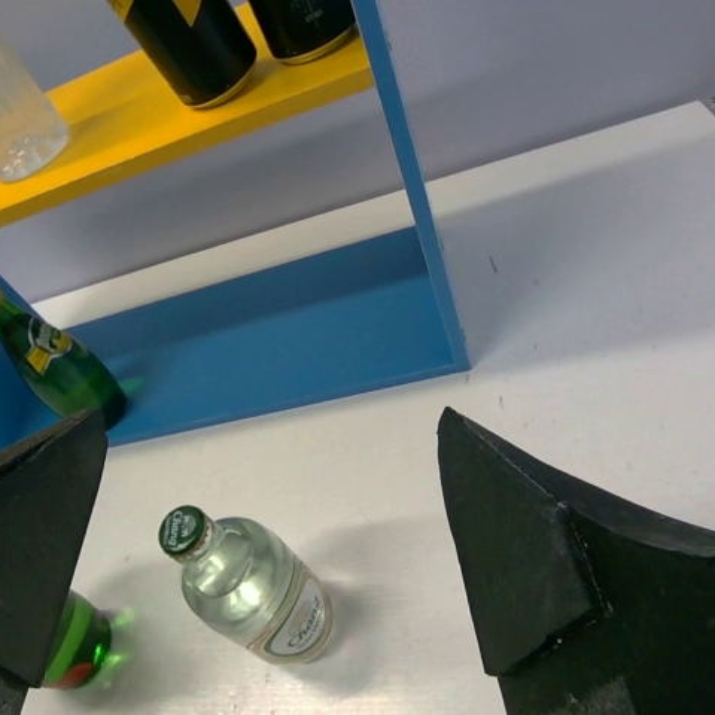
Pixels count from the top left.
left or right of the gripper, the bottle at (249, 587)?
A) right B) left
B)
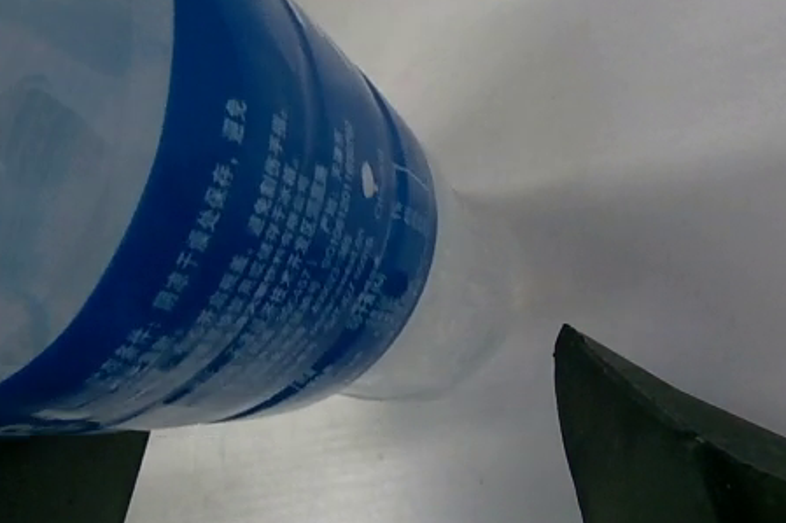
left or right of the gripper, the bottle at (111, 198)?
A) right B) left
B)
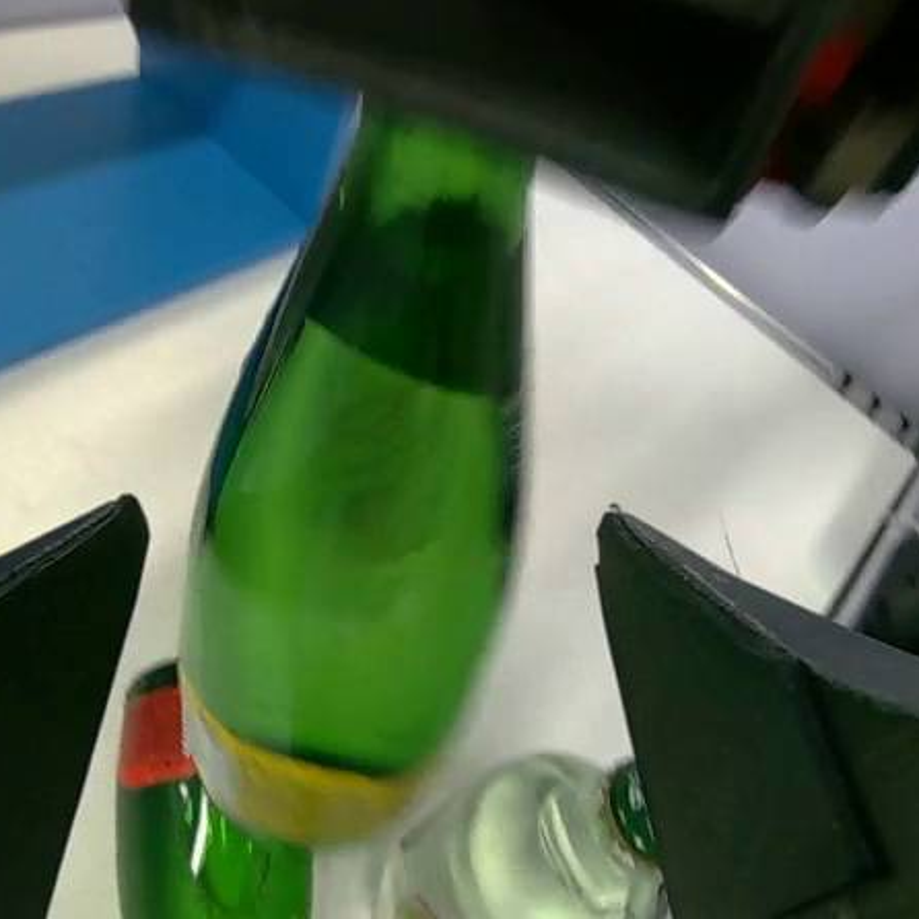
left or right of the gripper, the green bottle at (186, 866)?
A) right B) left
B)
